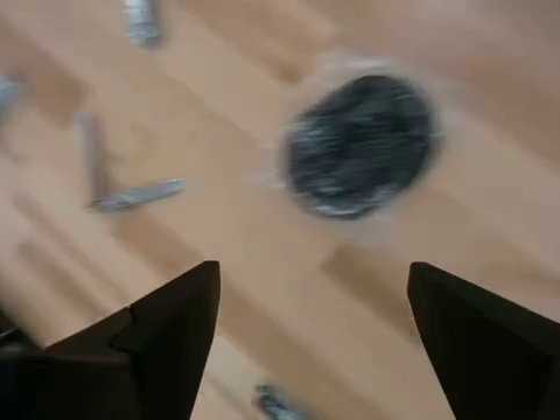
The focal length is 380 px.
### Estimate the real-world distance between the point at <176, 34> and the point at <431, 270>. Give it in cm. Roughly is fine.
25 cm

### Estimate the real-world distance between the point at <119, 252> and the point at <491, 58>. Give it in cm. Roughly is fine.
30 cm

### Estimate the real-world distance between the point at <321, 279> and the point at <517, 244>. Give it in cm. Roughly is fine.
12 cm

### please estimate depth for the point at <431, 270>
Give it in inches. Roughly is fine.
4 in

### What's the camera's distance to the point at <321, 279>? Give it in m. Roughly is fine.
0.26 m

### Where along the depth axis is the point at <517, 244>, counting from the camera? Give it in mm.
217 mm

